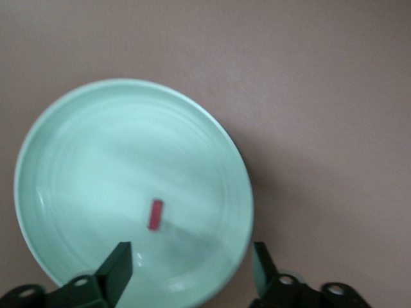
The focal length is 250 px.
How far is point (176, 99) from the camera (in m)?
0.191
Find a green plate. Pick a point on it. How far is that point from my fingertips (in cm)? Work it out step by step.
Where the fingertips would meet: pixel (191, 250), depth ≈ 16.4 cm
Green plate: pixel (77, 128), depth ≈ 20.6 cm
Forward = object depth − fingertip depth = 20.6 − 16.4 = 4.2 cm
Right of the fingertips ≈ -9.8 cm
Down from the fingertips ≈ -8.6 cm
Straight-line distance = √(forward² + right² + down²) = √(4.2² + (-9.8)² + (-8.6)²) = 13.7 cm
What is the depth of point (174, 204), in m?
0.214
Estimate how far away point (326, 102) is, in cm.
19.8
